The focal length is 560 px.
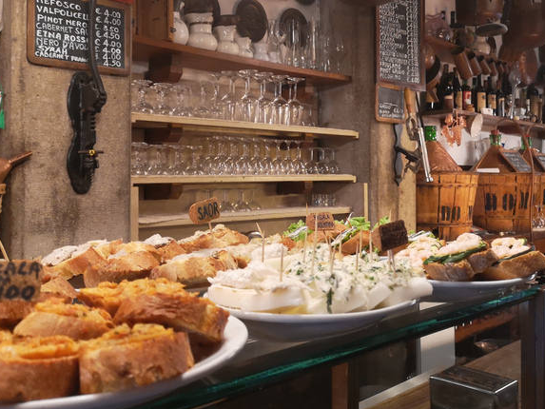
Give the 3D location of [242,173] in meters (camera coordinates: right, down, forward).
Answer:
(-0.19, -0.20, 3.57)

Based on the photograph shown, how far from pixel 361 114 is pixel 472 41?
1.79 meters

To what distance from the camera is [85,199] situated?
266 centimetres

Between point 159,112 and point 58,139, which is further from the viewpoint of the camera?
point 159,112

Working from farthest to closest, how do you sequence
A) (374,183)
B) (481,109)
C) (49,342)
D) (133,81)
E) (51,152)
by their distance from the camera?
1. (481,109)
2. (374,183)
3. (133,81)
4. (51,152)
5. (49,342)

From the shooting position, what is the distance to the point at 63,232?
260 centimetres

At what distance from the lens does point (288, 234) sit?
2.29 metres

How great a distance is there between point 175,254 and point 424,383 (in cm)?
78

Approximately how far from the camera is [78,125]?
8.55 feet

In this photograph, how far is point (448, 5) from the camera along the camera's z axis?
5739 mm

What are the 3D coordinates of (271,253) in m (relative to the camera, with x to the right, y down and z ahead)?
(0.00, 0.11, 1.32)

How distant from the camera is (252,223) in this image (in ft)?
12.1

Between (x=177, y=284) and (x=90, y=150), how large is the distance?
74.8 inches

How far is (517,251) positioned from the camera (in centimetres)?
135

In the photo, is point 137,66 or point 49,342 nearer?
point 49,342

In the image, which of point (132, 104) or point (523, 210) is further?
point (523, 210)

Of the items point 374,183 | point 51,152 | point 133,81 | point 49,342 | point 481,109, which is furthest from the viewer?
point 481,109

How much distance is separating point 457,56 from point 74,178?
369 centimetres

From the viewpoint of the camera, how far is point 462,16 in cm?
468

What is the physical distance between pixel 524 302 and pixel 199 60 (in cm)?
271

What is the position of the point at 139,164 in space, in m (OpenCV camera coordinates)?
(-0.74, -0.22, 3.09)

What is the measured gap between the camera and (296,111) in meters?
4.03

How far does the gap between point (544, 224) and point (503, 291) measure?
4215 mm
